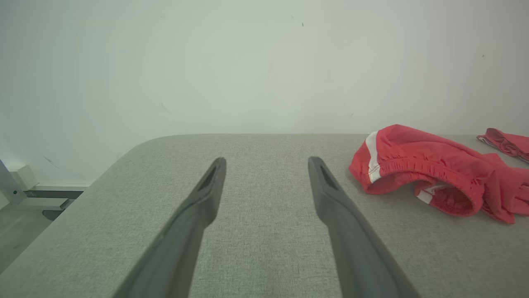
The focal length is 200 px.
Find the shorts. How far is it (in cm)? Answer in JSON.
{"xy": [418, 165], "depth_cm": 23.2}
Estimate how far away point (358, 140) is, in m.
0.446
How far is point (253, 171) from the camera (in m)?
0.331
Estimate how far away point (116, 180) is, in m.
0.333
